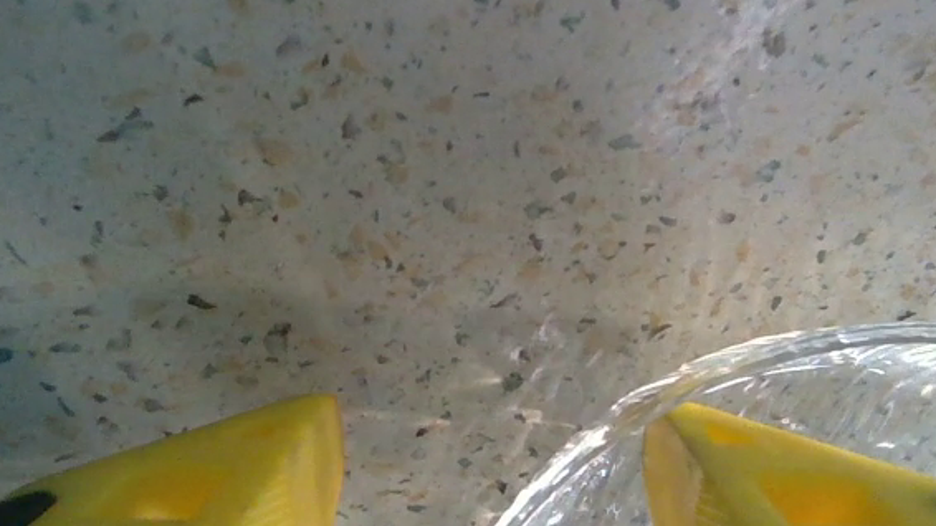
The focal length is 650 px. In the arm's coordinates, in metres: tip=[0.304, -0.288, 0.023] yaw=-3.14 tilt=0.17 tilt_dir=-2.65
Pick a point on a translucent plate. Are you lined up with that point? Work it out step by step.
Translucent plate: pixel (910, 396)
Where the gripper would land: (483, 390)
Offset right in the image ≈ 0.079 m
Offset up in the image ≈ -0.012 m
Image right, in the arm's axes = (cos(yaw), sin(yaw)) = (cos(-3.14), sin(-3.14)) = (-1.000, -0.002)
Image up, in the arm's axes = (-sin(yaw), cos(yaw)) = (0.002, -1.000)
Move = offset right × image right + offset up × image up = 0.079 × (-1.000, -0.002) + (-0.012) × (0.002, -1.000) = (-0.079, 0.012) m
Target = tip + move = (0.304, -0.288) + (-0.079, 0.012) = (0.225, -0.276) m
Length of the move = √((-0.079)² + 0.012²) = 0.080 m
Lined up (within 0.02 m)? 0.080 ≥ 0.02, so no
